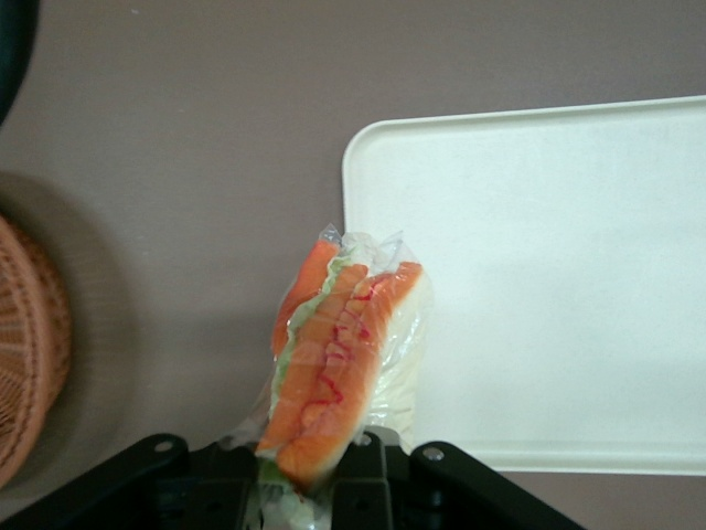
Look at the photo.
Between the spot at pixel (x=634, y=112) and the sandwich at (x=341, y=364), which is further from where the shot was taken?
The spot at pixel (x=634, y=112)
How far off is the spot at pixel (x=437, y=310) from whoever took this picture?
328 millimetres
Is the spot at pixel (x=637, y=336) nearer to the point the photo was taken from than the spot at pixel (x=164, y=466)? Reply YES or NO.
NO
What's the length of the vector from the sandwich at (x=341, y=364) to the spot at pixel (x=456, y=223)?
226 millimetres
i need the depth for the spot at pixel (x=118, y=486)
97 millimetres
